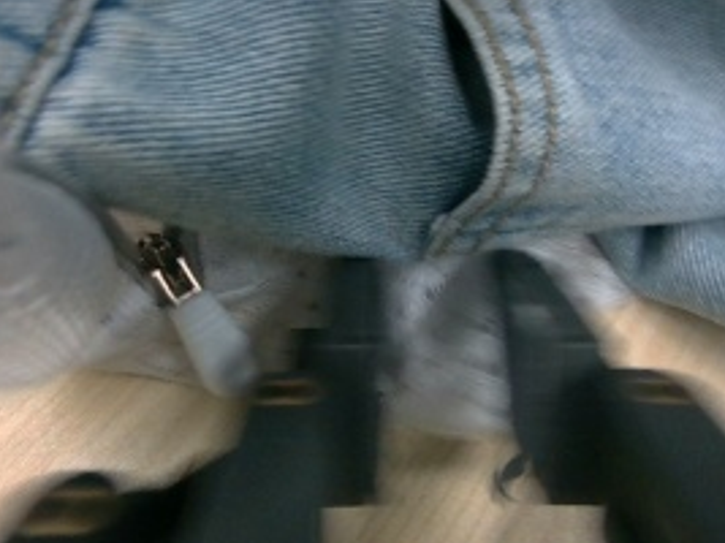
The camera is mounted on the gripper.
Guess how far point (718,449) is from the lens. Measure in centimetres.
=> 6.1 centimetres
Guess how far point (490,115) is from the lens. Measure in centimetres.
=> 8.0 centimetres
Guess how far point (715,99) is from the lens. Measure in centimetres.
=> 9.9 centimetres
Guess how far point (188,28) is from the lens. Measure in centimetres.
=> 7.5 centimetres
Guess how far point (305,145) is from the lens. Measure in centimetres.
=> 8.2 centimetres
